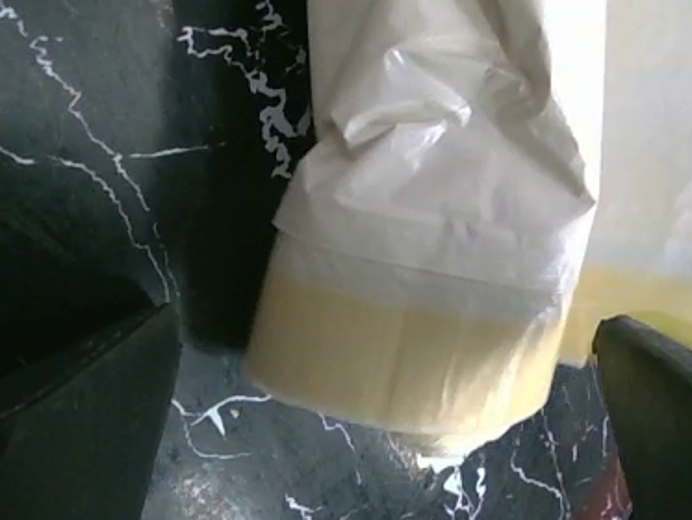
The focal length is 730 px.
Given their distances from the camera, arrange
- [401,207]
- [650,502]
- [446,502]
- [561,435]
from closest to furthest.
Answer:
[650,502], [401,207], [446,502], [561,435]

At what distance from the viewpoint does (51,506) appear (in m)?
0.100

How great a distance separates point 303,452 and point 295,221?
7.7cm

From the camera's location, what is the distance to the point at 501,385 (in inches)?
6.08

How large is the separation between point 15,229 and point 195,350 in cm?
4.9

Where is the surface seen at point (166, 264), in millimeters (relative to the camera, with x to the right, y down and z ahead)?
(-37, 1, 155)

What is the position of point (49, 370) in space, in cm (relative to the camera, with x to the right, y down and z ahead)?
(-4.3, 1.6, 10.9)

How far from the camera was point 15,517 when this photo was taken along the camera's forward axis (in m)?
0.091

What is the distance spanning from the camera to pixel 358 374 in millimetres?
147

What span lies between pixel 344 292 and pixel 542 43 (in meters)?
0.061

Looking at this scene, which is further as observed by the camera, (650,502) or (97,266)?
(97,266)

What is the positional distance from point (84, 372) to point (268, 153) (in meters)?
0.073

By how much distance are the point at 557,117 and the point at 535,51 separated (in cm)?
1.3

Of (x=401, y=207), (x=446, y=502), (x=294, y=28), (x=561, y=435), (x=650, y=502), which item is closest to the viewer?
(x=650, y=502)

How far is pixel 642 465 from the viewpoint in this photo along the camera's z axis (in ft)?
0.392

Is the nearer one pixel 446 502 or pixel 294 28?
pixel 294 28

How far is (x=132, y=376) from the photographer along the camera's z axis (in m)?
0.128

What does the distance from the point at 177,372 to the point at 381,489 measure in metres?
0.097

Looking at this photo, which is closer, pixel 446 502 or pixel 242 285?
pixel 242 285

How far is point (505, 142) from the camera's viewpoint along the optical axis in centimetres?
13.7

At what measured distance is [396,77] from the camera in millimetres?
137

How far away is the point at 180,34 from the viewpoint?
0.145 m

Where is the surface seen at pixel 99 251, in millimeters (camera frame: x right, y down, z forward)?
(-48, -2, 144)
